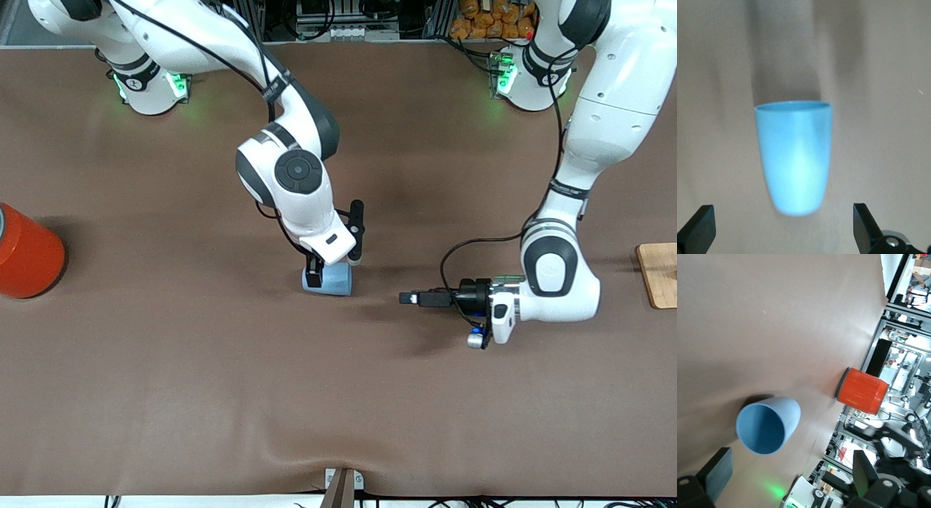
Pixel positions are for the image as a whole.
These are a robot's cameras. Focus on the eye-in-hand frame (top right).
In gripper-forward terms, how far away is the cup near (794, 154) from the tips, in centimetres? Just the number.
5.9
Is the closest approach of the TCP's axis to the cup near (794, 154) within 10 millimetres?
No.
